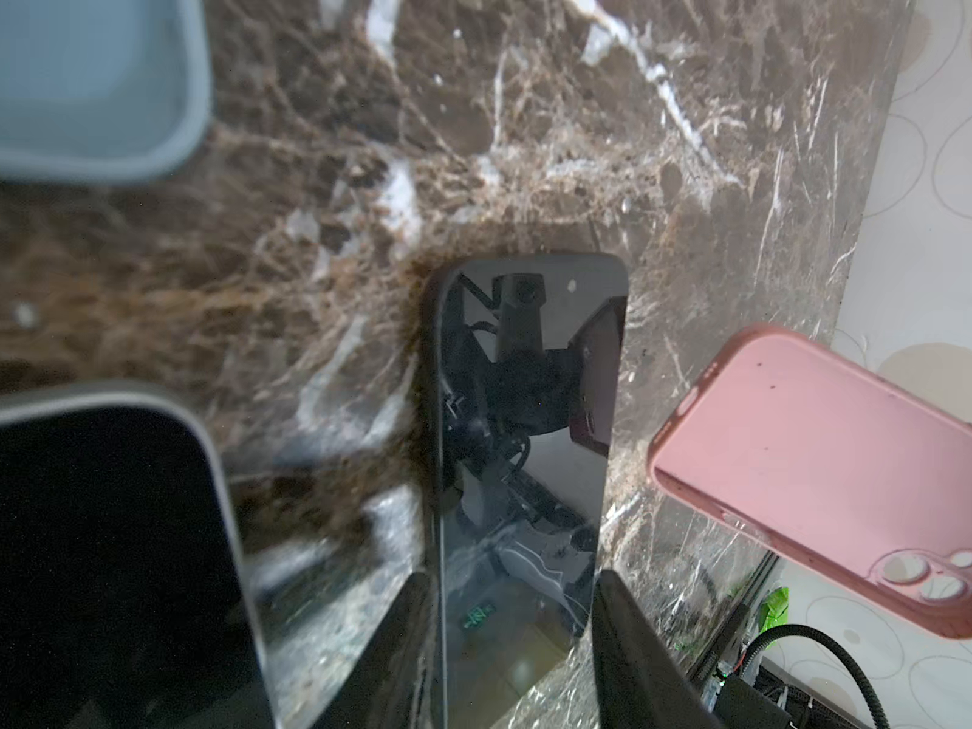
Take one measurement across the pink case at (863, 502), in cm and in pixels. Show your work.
Actual size ≈ 8.0 cm
Edge pixels: (825, 576), (917, 399)
Size in the image = √((917 - 825)² + (576 - 399)²) = 199 px
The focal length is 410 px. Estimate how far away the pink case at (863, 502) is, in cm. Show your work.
Depth = focal length × actual size / size in the image = 410 × 8.0 / 199 = 16.5 cm
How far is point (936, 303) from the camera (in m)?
0.45
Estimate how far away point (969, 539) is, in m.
0.16
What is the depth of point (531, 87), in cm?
10.1
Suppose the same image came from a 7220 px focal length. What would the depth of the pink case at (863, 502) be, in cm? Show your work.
Depth = focal length × actual size / size in the image = 7220 × 8.0 / 199 = 290.3 cm
